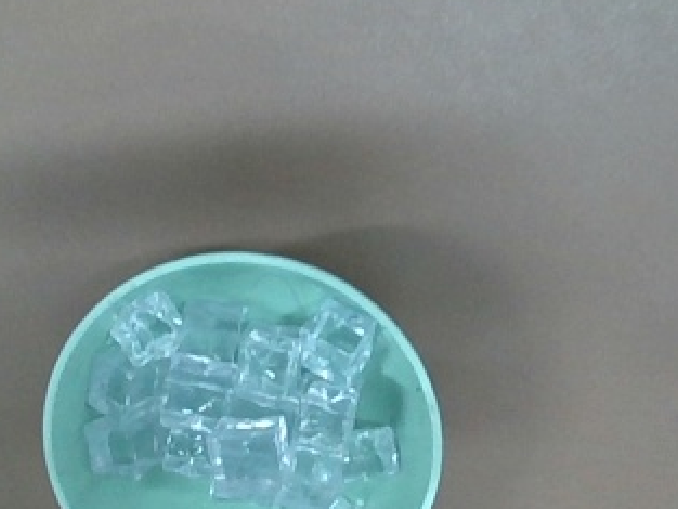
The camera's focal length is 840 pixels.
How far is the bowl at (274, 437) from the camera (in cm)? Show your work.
True size ~ 13.4 cm
Edge pixels: (44, 437), (440, 437)
Size in the image = 440 - 44 = 396 px
Depth = focal length * true size / size in the image = 840 * 13.4 / 396 = 28.4 cm
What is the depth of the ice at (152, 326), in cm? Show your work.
True size ~ 2.3 cm
Edge pixels: (121, 347), (175, 311)
Size in the image = sqrt((175 - 121)**2 + (347 - 311)**2) = 65 px
Depth = focal length * true size / size in the image = 840 * 2.3 / 65 = 29.7 cm
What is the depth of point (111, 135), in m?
0.310
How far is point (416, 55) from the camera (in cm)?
30.1
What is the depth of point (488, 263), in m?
0.318
